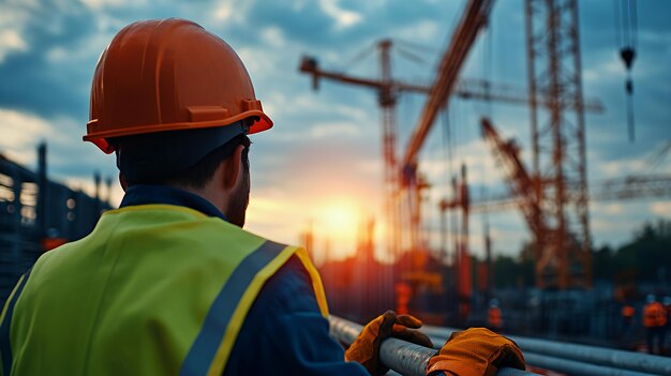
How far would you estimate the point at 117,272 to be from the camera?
4.15 feet

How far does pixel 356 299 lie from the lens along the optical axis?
33.8m

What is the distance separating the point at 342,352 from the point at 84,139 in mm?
978

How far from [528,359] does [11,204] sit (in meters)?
11.8

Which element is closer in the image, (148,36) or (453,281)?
(148,36)

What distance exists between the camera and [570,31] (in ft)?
111

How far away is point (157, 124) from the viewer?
1.45 metres

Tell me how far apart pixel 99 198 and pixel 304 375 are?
18.4m

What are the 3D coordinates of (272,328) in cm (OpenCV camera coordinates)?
(-11, 24, 112)

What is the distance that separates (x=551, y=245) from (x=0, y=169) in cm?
2932

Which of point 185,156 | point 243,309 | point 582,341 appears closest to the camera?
point 243,309

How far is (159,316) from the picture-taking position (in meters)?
1.15

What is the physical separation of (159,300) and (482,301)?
36335mm

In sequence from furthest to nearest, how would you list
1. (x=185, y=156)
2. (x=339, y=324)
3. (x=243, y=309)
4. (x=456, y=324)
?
1. (x=456, y=324)
2. (x=339, y=324)
3. (x=185, y=156)
4. (x=243, y=309)

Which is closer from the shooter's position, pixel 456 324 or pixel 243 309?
pixel 243 309

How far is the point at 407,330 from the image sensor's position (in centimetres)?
213

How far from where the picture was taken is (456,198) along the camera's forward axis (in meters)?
28.8

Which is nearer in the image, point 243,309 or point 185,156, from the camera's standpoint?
point 243,309

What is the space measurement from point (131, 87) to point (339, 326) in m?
2.31

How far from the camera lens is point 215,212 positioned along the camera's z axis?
1426mm

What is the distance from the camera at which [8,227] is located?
12539mm

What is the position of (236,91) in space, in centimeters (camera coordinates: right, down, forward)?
(-24, -23, 160)

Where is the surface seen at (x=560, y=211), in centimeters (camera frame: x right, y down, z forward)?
(1136, 119, 3319)
